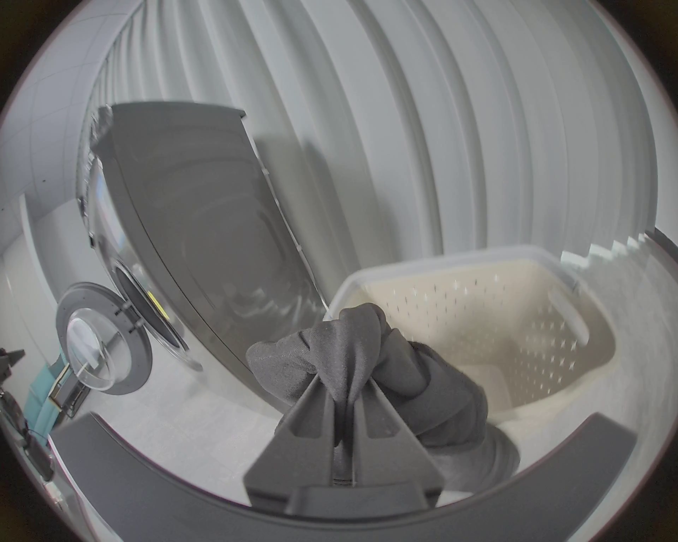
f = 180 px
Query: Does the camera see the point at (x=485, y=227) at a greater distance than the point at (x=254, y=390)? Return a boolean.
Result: True
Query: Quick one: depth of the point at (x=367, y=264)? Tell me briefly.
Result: Looks like 71.2 centimetres.
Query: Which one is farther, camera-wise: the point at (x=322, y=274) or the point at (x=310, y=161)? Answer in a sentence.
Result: The point at (x=322, y=274), it's more distant.
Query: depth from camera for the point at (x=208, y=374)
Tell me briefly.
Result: About 39.2 centimetres from the camera.
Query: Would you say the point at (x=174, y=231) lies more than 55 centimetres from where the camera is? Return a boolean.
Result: False
